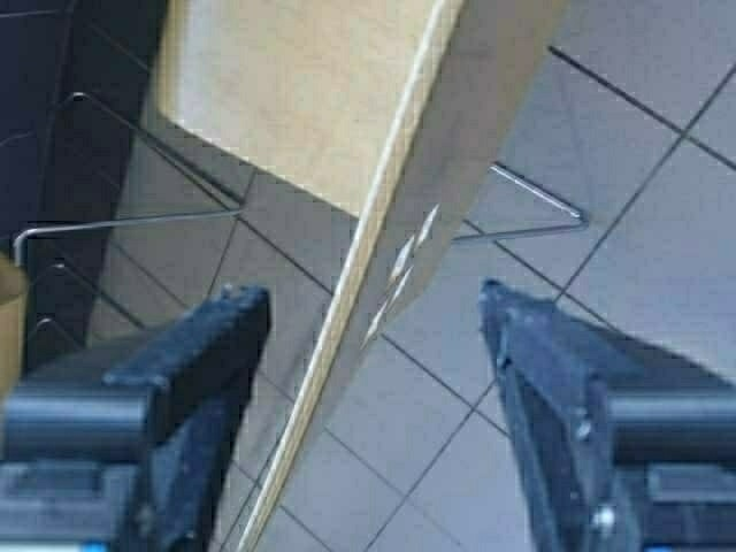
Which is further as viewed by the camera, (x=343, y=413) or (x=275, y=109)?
(x=343, y=413)

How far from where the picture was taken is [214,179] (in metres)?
1.33

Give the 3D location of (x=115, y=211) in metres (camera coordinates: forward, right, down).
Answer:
(1.478, -0.570, -0.092)

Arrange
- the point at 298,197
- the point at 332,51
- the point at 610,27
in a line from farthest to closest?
1. the point at 298,197
2. the point at 610,27
3. the point at 332,51

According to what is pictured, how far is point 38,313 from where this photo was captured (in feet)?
5.68

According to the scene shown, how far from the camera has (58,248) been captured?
5.286ft

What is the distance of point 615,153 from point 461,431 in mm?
552

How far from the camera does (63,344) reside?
173.6 centimetres

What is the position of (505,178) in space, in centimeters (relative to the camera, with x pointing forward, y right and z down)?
(106.3, 15.1, -11.2)

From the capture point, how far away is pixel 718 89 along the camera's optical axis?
89.7cm

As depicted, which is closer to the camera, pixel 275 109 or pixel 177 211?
pixel 275 109

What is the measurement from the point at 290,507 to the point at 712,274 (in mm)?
1007

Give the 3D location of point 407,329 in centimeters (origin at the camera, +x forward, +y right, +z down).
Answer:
(123.9, 1.2, 12.1)

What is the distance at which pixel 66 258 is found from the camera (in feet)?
5.28

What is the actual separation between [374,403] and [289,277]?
0.895 feet

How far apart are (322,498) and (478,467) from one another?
15.17 inches

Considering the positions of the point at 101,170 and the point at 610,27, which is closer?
the point at 610,27

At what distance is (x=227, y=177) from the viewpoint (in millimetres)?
1310

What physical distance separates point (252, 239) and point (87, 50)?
46.0 centimetres

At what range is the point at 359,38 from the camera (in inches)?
25.92

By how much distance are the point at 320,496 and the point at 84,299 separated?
0.68 metres

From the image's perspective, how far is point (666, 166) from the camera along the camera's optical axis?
95.5 cm

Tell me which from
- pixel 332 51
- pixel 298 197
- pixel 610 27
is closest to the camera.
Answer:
pixel 332 51
